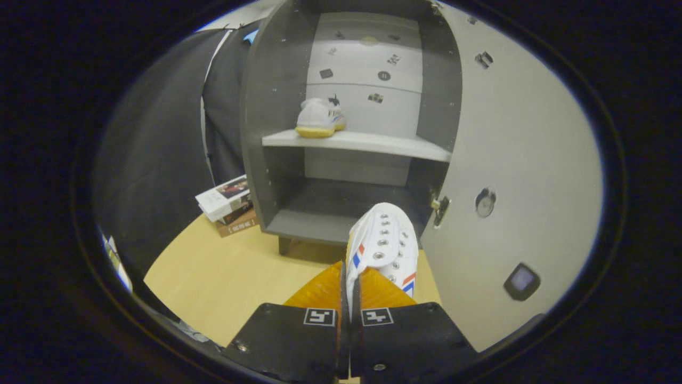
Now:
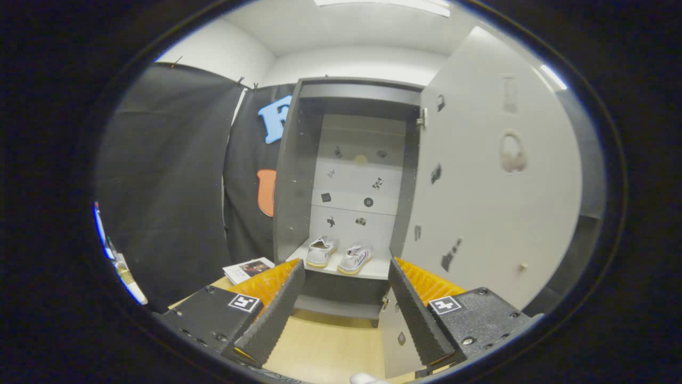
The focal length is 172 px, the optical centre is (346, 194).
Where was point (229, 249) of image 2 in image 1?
[216, 180]
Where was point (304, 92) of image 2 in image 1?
out of view
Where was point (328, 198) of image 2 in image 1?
[329, 74]
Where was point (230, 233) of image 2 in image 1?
[215, 160]
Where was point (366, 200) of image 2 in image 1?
[381, 74]
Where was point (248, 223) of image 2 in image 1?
[232, 140]
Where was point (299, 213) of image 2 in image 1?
[289, 83]
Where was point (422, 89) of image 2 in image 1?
out of view
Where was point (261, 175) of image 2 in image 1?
hidden
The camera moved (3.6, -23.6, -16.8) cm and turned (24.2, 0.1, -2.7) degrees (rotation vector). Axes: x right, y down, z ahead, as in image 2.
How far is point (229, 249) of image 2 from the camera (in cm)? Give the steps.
In image 1: (216, 180)
Lens distortion: too large to triangulate
Estimated depth ≈ 96.2 cm
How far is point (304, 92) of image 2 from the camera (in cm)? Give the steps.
In image 1: out of view, so can't triangulate
Estimated depth ≈ 43.3 cm
